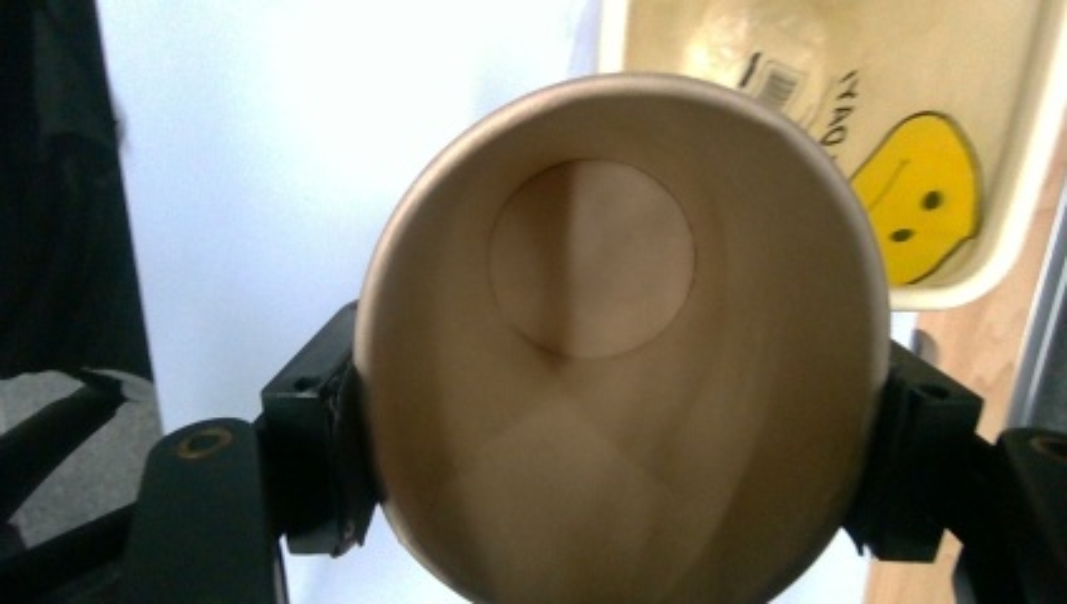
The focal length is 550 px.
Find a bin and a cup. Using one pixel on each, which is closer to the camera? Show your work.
Bin: at (995, 252), depth ~ 20.0 cm
Cup: at (617, 341), depth ~ 14.9 cm
Depths: 14.9 < 20.0
Closer to the camera: cup
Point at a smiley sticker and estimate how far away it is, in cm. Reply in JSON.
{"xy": [912, 195], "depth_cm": 23.8}
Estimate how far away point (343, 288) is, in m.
0.34
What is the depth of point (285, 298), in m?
0.34
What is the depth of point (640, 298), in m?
0.14
